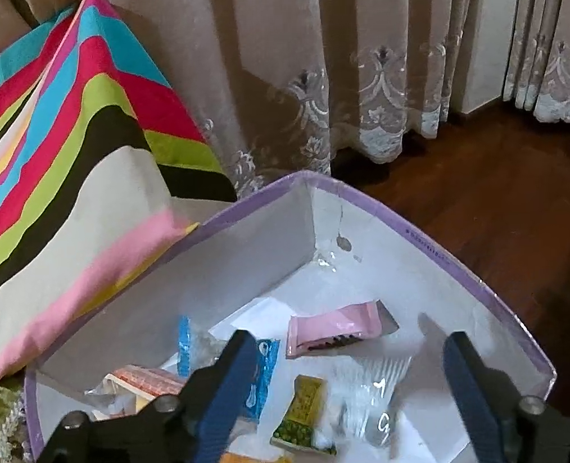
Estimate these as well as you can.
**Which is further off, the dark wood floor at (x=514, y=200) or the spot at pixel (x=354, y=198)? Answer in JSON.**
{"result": "dark wood floor at (x=514, y=200)"}

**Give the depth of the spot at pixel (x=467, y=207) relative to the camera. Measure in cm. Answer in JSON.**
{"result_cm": 95.0}

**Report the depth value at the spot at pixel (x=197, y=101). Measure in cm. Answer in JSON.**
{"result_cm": 64.5}

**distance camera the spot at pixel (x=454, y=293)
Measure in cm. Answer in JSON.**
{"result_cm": 20.4}

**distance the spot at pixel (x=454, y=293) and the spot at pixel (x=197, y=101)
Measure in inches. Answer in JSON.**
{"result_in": 23.8}

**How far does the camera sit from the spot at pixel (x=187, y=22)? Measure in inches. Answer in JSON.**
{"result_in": 20.7}

